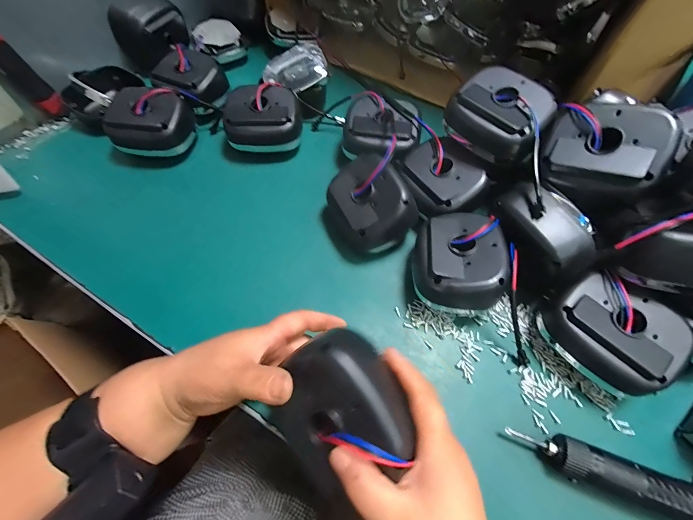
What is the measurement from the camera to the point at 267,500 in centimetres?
38.5

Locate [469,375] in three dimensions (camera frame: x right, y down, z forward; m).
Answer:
(0.133, 0.126, 0.335)

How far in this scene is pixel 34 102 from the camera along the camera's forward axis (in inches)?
19.87

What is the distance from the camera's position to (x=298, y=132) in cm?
46.5

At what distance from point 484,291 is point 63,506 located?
0.372 metres

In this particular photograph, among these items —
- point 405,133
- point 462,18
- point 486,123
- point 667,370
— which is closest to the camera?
point 667,370

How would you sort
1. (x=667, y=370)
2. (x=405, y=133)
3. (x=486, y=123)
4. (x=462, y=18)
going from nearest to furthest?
1. (x=667, y=370)
2. (x=486, y=123)
3. (x=405, y=133)
4. (x=462, y=18)

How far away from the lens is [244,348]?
9.94 inches

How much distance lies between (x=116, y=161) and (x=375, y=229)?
0.457 m

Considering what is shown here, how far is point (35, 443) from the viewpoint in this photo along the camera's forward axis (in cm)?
22.6

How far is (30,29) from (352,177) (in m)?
0.702

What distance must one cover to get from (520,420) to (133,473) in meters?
0.340

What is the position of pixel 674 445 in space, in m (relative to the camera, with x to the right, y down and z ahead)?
(0.325, 0.184, 0.306)

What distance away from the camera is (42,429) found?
0.231 m

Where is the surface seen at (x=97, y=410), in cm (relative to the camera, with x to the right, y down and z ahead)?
(-19.0, 11.5, 23.5)

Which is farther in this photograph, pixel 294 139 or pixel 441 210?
pixel 294 139

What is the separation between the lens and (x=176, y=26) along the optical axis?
0.567 meters

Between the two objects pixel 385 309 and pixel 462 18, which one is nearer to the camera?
pixel 385 309

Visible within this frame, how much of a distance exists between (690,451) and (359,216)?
41.0 centimetres

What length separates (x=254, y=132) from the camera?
462mm

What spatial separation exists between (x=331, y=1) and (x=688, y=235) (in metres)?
0.747

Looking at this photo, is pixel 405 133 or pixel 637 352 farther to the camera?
pixel 405 133

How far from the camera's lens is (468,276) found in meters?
0.316
